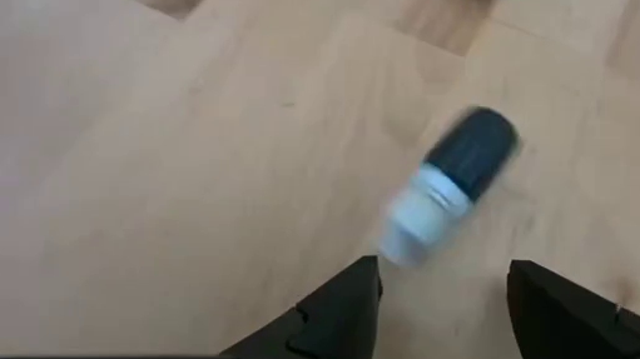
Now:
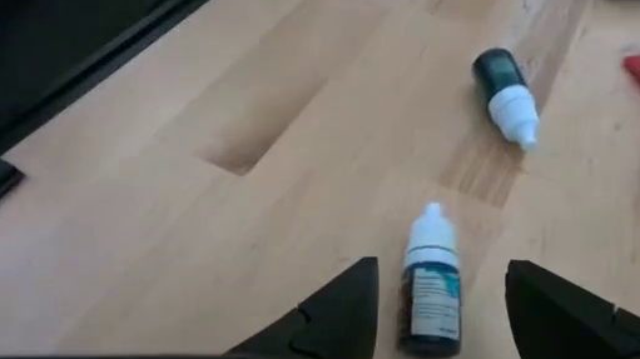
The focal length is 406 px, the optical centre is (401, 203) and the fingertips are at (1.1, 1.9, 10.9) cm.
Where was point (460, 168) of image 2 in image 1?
[421, 12]
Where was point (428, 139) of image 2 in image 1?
out of view
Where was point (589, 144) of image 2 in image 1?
out of view
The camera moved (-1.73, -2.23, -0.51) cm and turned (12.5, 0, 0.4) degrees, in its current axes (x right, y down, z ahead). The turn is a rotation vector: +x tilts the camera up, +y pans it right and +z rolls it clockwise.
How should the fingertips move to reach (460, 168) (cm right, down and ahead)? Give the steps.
In image 1: (421, 12)
Lens distortion: small
Corrected for the turn = (421, 12) rotated by (-12.5, 0, -0.4) degrees = (419, 111)
Disparity in y = 111 − 168 = -57 px
Pixels from centre = 111 − 203 = -92 px
Depth = (focal length × move down − pixels from centre × move ahead) / disparity = (406 × (-2.23) − (-92) × (-0.51)) / (-57) = (-905.38 − 46.92) / (-57) = -952.3 / (-57) = 16.7 cm
Right of the camera = (x − centre x) × depth / focal length = (460 − 401) × 16.7 / 406 = 2.4 cm
Down from the camera = (y − centre y) × depth / focal length = (168 − 203) × 16.7 / 406 = -1.4 cm
Offset = (right, down, depth) − fingertips = (2.4, -1.4, 16.7) − (1.1, 1.9, 10.9) = (1.3, -3.3, 5.8) cm
Is that point where the fingertips would close? no
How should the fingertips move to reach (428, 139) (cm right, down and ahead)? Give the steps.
In image 1: out of view, so can't triangulate
Estimated depth ≈ 17.5 cm
Right of the camera = (x − centre x) × depth / focal length = (428 − 401) × 17.5 / 406 = 1.2 cm
Down from the camera = (y − centre y) × depth / focal length = (139 − 203) × 17.5 / 406 = -2.8 cm
Offset = (right, down, depth) − fingertips = (1.2, -2.8, 17.5) − (1.1, 1.9, 10.9) = (0.1, -4.7, 6.6) cm
Is that point where the fingertips would close? no
